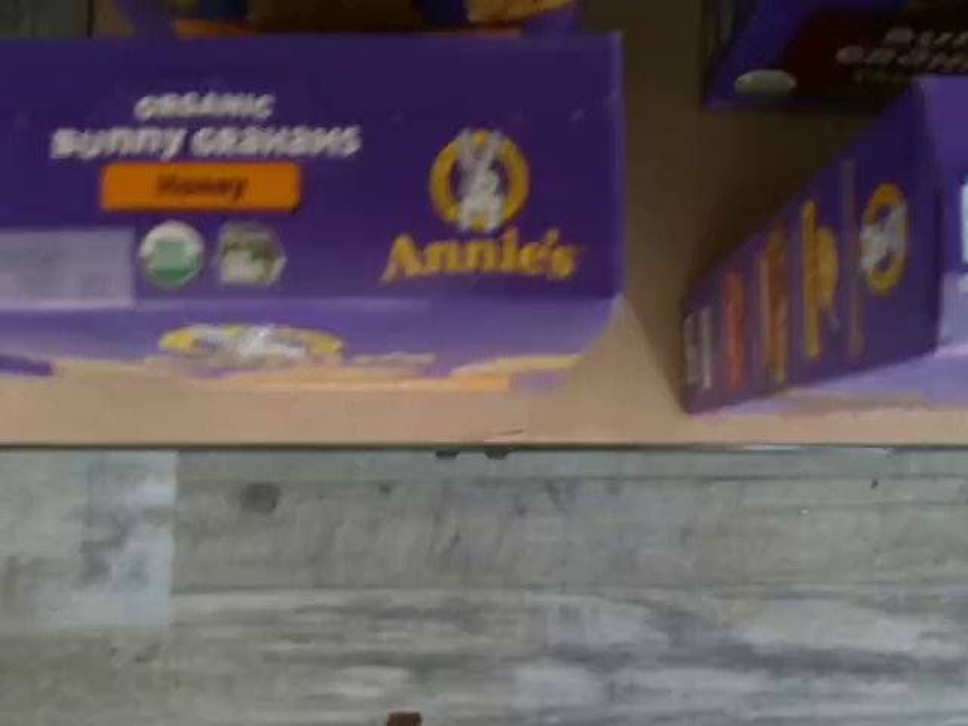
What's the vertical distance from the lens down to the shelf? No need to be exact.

Approximately 0.35 metres

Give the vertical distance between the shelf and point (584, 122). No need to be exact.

Approximately 0.20 metres

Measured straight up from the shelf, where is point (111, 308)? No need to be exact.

Approximately 0.20 metres

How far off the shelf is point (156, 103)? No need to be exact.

Approximately 0.20 metres

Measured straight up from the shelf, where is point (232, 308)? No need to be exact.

Approximately 0.20 metres

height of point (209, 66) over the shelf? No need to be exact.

Approximately 0.20 metres

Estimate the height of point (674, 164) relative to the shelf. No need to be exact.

Approximately 0.00 metres

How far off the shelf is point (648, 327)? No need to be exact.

Approximately 0.00 metres

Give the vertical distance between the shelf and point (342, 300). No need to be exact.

Approximately 0.20 metres

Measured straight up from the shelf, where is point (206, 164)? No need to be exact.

Approximately 0.20 metres

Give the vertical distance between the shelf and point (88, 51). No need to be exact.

Approximately 0.20 metres

